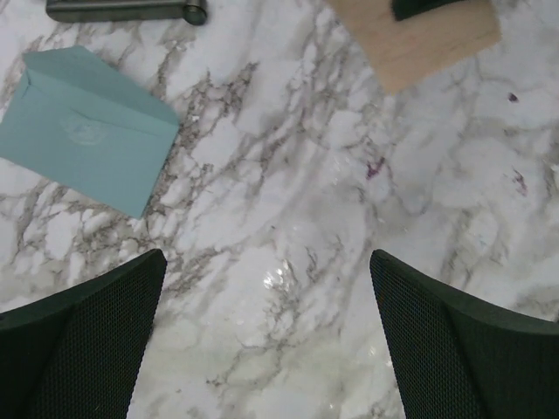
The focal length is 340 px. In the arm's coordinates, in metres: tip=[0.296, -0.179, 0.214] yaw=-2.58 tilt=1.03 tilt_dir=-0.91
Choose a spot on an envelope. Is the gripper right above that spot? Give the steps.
Envelope: pixel (80, 124)
Spot straight below the gripper: (307, 260)
Gap right in the image ≈ -0.261 m
Gap up in the image ≈ 0.158 m
Image right, in the arm's axes = (cos(yaw), sin(yaw)) = (cos(-2.58), sin(-2.58)) = (-0.846, -0.533)
Image up, in the arm's axes = (-sin(yaw), cos(yaw)) = (0.533, -0.846)
Move = gap right × image right + gap up × image up = -0.261 × (-0.846, -0.533) + 0.158 × (0.533, -0.846) = (0.305, 0.005) m
New position = tip + move = (0.296, -0.179) + (0.305, 0.005) = (0.601, -0.174) m
Distance to move = √(0.305² + 0.005²) = 0.305 m
Lined up (within 0.02 m)? 0.305 ≥ 0.02, so no
